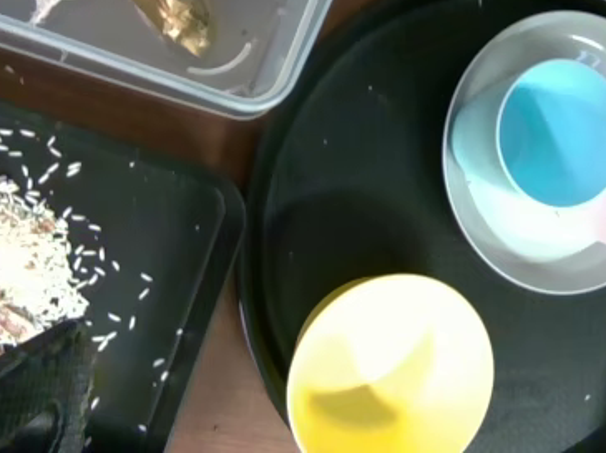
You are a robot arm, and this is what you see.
* **the shallow black tray near (351,214) lateral displacement from the fingertips:** left 7 millimeters
* **EE-frame delta to the yellow bowl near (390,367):** right 19 millimeters, down 200 millimeters, forward 178 millimeters
* **fingertip advance needed to reach the shallow black tray near (351,214):** 218 millimeters
